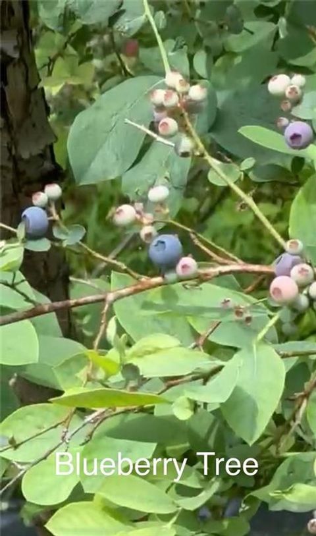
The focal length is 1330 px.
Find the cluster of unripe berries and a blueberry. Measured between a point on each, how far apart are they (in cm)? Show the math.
Cluster of unripe berries: pixel (174, 107), depth ≈ 54.4 cm
Blueberry: pixel (165, 251), depth ≈ 52.4 cm
Offset across the image ≈ 5.9 cm
Depth offset = 54.4 - 52.4 = 2.0 cm
Total distance = √(offset across the image² + depth offset²) = √(5.9² + 2.0²) = 6.2 cm
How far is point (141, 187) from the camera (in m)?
0.617
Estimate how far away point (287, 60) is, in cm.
68.4
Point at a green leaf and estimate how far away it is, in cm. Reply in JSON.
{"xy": [106, 398], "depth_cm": 48.0}
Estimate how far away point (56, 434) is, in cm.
56.0
